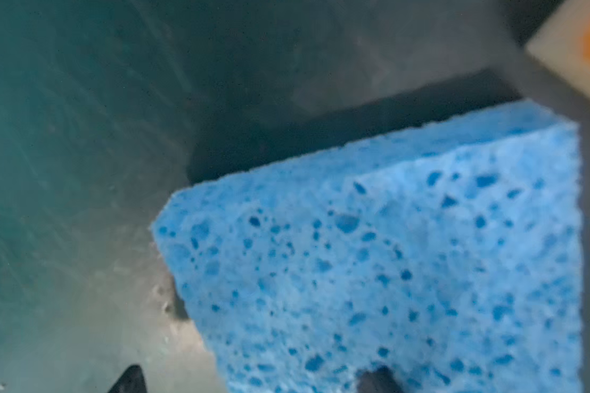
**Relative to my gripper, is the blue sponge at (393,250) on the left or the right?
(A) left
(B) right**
(B) right

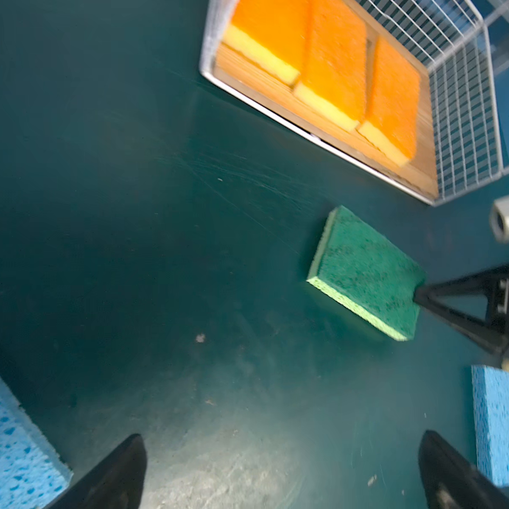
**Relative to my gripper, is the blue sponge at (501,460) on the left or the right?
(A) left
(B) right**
(B) right

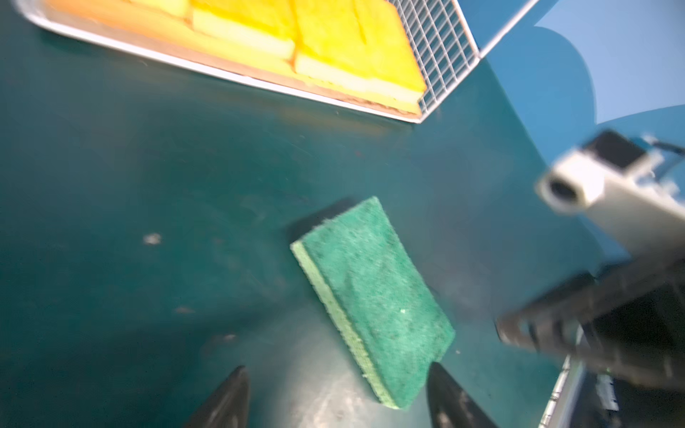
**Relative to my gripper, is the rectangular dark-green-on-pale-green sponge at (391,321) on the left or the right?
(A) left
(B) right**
(B) right

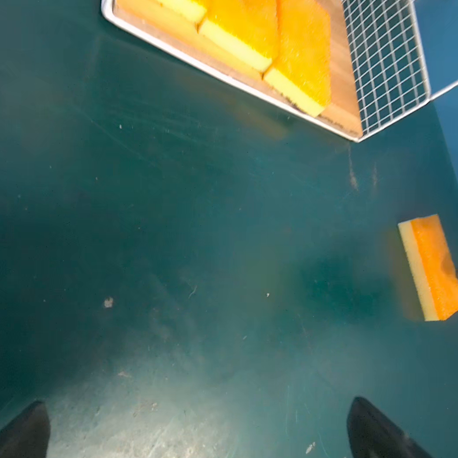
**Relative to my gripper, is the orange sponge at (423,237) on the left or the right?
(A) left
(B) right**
(B) right

